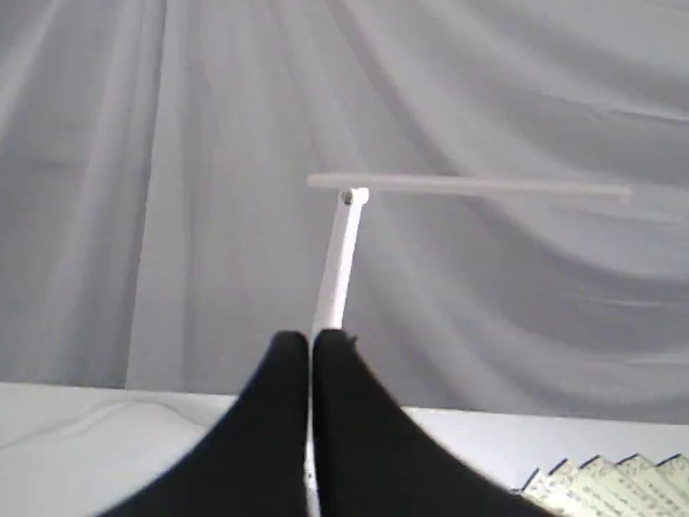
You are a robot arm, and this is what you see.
(1) Please determine how far apart the spot at pixel [598, 446] and the spot at pixel [578, 105] are. Report lengths in m.
Solution: 0.98
(2) What hangs behind the white table, in one word?
Solution: Curtain
(3) Trials left to run: 95
How many trials are still left to run?
Solution: There are 95 trials left to run.
(4) How far off is the lamp at [344, 250] from the fan at [652, 481]? Report lengths in m.
Solution: 0.47
(5) Camera-to-spot at pixel [364, 124] range? Report lengths in m.
Solution: 1.53
(6) ok so the lamp at [344, 250] and the fan at [652, 481], which one is further away from the camera in this shot
Solution: fan
(7) What does the gripper seem to be holding or touching right now?
Solution: Possibly the white upright stick
(8) How much did the grey fabric in the background cost?
Solution: Can't tell from the photo
